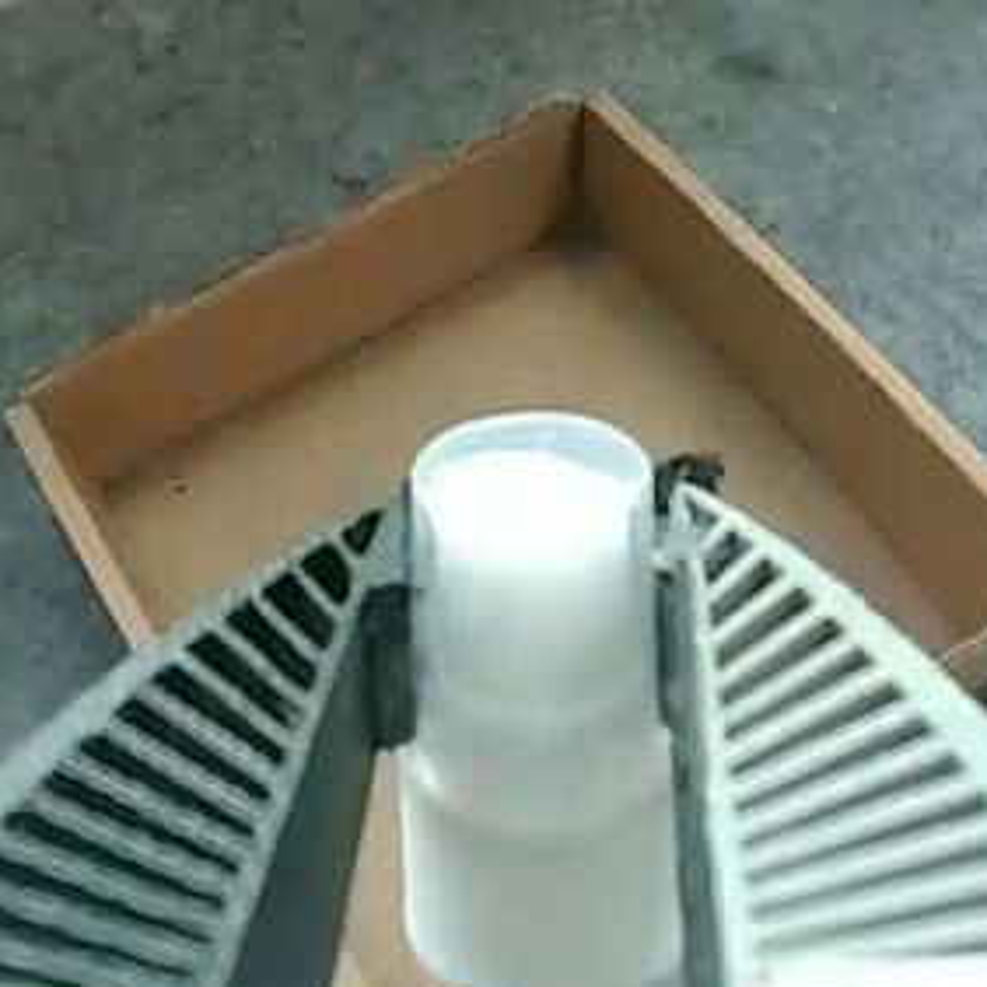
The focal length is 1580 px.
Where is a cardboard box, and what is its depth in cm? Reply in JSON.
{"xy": [561, 271], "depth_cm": 39.2}
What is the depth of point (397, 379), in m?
0.376
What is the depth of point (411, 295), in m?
0.382
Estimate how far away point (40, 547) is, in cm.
35.8
